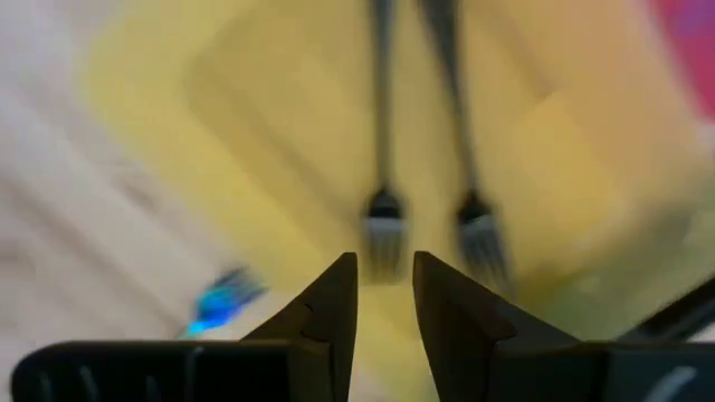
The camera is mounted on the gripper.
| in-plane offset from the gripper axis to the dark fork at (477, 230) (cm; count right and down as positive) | 7, 4 |
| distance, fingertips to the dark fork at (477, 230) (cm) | 14 |
